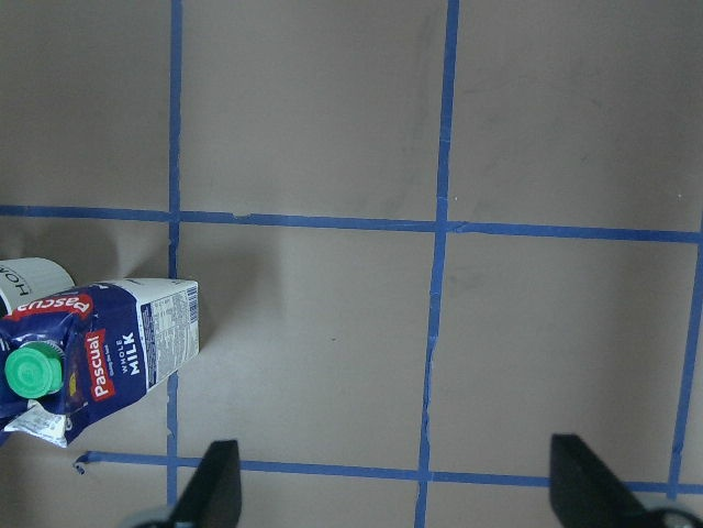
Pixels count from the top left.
Check which of the point at (505, 261) and the point at (131, 332) is farther from the camera.
point at (505, 261)
I'd like the distance from the camera to the point at (589, 320). (Unit: inches)
18.5
Out of the point at (124, 340) and the point at (386, 353), which is closer in?
point at (124, 340)
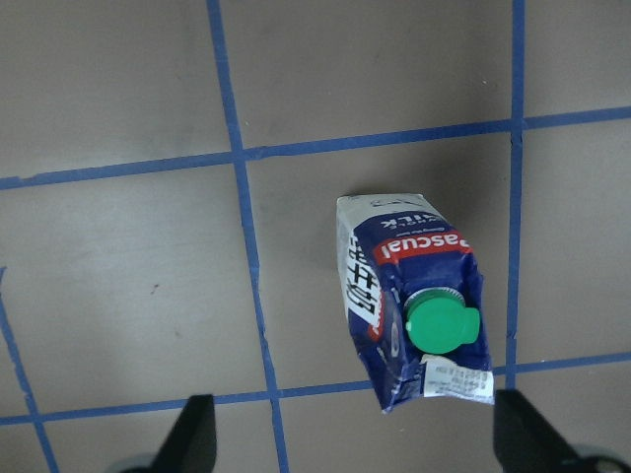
Check which of the point at (544, 404) and the point at (59, 62) is farther from the camera.
point at (544, 404)
I'd like the distance from the camera to the point at (28, 157). (Unit: inches)
15.3
Out of the point at (589, 29) and the point at (552, 416), which is closer in?
point at (589, 29)
